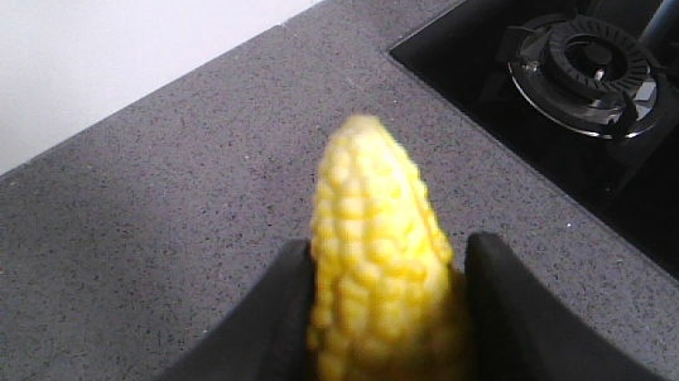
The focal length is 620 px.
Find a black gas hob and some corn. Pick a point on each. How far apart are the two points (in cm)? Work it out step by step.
Black gas hob: pixel (665, 120), depth ≈ 67.4 cm
Corn: pixel (388, 341), depth ≈ 9.2 cm
Offset in the image plane ≈ 29.7 cm
Depth offset = 67.4 − 9.2 = 58.2 cm
Total distance = √(offset in the image plane² + depth offset²) = √(29.7² + 58.2²) = 65.3 cm
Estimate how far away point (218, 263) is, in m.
0.499
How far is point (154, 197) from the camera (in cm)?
52.6
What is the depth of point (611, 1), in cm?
79.4
